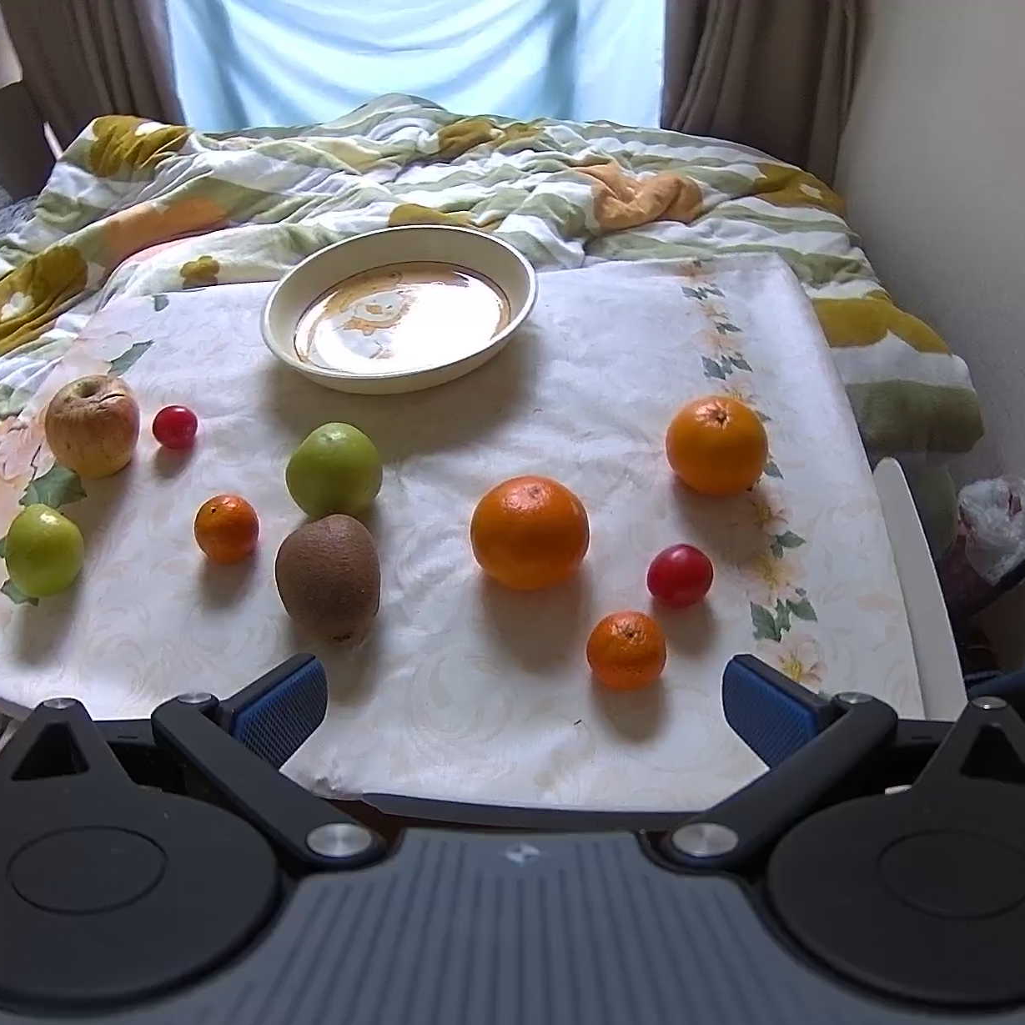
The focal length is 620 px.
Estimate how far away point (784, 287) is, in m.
0.449
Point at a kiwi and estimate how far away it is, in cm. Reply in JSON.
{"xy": [328, 570], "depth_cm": 26.8}
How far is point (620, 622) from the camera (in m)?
0.265
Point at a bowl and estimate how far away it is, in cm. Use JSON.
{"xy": [393, 310], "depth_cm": 43.5}
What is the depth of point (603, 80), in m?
1.283
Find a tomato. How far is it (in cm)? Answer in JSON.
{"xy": [680, 577], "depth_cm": 28.4}
